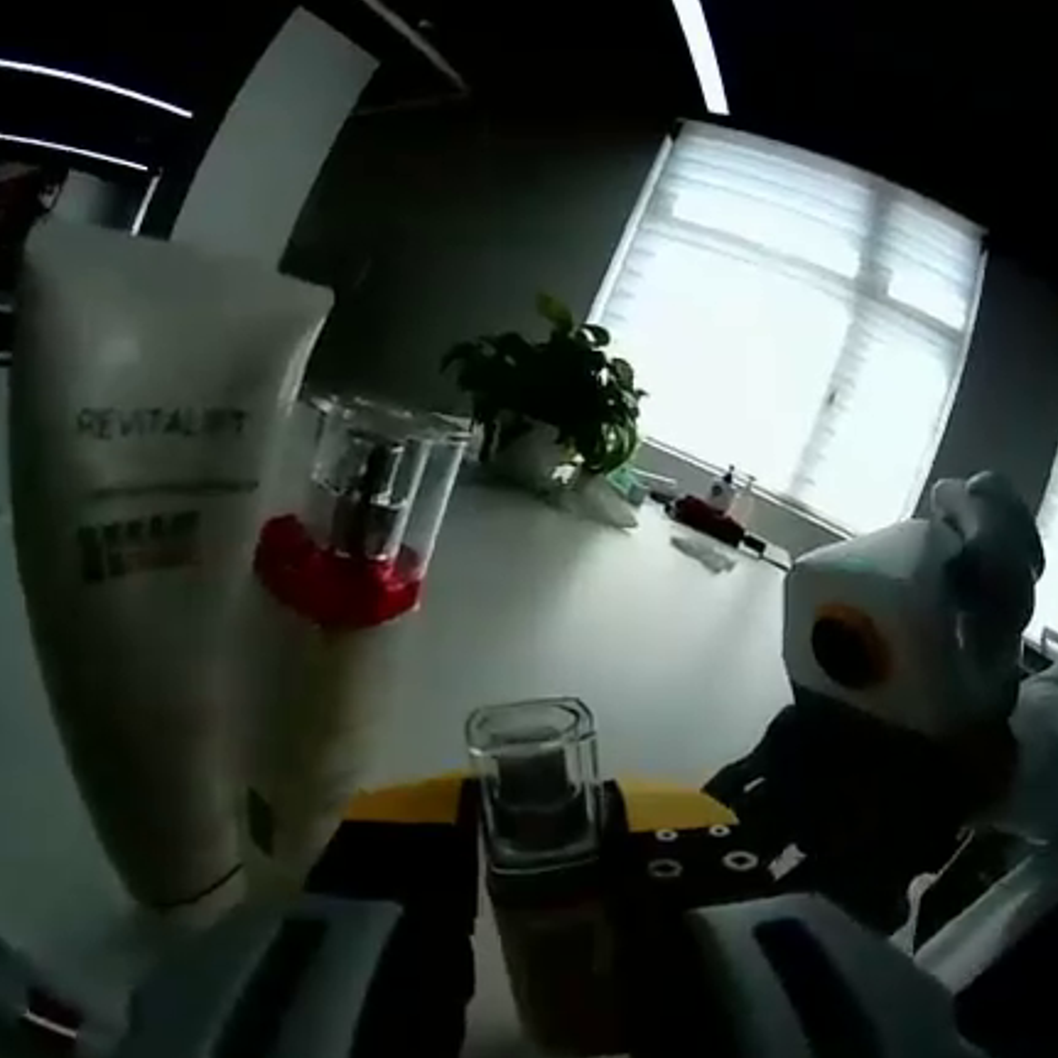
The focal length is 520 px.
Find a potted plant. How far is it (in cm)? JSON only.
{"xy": [553, 406], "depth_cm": 89.1}
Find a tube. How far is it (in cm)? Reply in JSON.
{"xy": [160, 352], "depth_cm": 5.7}
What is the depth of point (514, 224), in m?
2.396
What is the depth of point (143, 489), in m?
0.062
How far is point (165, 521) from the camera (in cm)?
6.8
